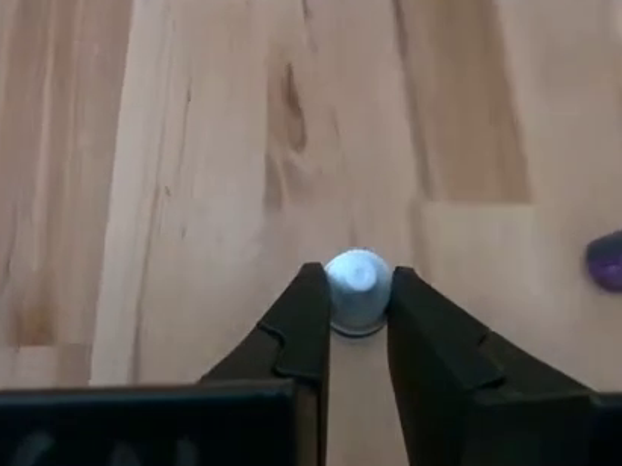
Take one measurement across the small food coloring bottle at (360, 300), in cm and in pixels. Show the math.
Physical size ≈ 2.0 cm
Edges: (355, 248), (365, 336)
Size in the image = sqrt((365 - 355)^2 + (336 - 248)^2) = 89 px
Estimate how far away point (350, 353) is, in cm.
13.8
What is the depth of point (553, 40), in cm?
18.7
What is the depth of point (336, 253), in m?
0.15
